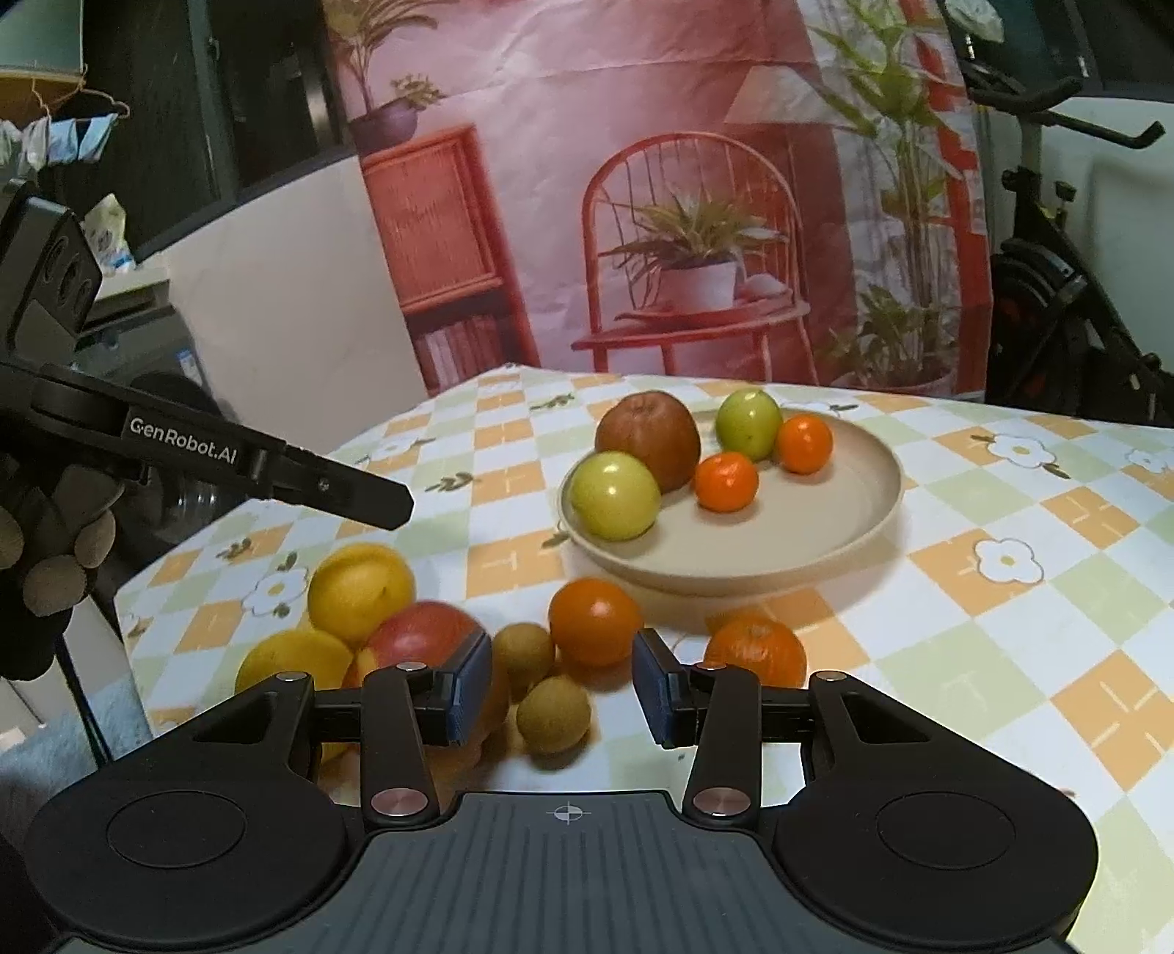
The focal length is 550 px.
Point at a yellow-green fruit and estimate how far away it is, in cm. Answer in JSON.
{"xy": [556, 710], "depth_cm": 18.0}
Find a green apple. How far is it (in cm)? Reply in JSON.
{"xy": [613, 488], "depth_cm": 27.8}
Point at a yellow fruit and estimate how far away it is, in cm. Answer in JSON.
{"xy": [360, 584], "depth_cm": 23.8}
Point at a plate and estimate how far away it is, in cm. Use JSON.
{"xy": [800, 525], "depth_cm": 27.2}
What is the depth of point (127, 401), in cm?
11.0
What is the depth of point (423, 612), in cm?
19.2
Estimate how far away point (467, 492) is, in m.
0.408
